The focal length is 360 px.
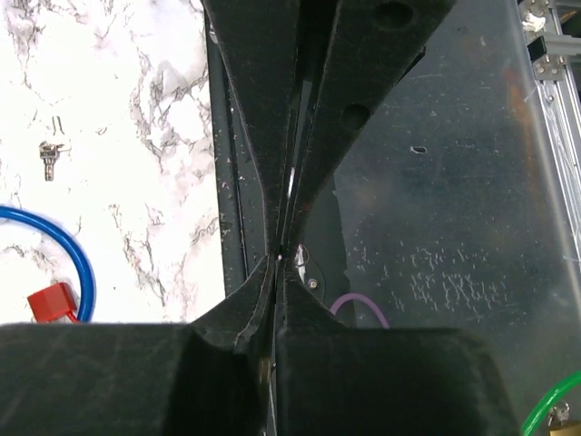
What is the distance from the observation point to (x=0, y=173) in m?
0.37

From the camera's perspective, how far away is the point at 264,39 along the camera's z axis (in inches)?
3.15

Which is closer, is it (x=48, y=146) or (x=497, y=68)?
(x=48, y=146)

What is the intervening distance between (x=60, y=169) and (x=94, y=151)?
0.04m

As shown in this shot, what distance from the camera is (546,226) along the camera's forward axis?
53.7cm

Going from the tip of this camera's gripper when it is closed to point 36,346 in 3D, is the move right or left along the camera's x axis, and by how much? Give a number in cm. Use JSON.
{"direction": "left", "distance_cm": 1.8}

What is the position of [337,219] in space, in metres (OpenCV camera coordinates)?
(0.056, -0.004, 0.451)

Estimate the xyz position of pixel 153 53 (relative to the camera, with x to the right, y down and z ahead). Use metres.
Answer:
(-0.170, -0.207, 0.431)

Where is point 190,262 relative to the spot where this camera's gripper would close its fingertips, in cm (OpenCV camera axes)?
(-10.9, 2.6, 25.0)

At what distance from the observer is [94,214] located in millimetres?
383

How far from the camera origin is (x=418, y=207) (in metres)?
0.48

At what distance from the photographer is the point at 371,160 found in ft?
1.57

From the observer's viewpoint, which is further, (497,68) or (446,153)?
(497,68)

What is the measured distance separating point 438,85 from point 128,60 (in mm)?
429

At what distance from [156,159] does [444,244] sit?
0.39m

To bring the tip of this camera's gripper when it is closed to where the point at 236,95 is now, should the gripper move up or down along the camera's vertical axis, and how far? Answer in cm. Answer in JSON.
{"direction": "up", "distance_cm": 5.4}

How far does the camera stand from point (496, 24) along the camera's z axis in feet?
1.92

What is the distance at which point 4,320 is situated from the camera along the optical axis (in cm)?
34.6

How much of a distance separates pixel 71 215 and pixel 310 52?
37.9 centimetres

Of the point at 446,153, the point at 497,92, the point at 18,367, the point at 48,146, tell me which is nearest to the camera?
the point at 18,367

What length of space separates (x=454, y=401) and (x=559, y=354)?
0.62 meters

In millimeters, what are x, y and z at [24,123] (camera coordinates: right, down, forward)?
(-292, -108, 381)

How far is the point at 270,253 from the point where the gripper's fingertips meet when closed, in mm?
6

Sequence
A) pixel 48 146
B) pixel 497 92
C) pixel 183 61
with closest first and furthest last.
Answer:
pixel 48 146
pixel 183 61
pixel 497 92

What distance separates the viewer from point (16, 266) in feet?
1.17

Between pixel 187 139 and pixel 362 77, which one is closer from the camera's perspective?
pixel 362 77

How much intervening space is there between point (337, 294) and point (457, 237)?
197mm
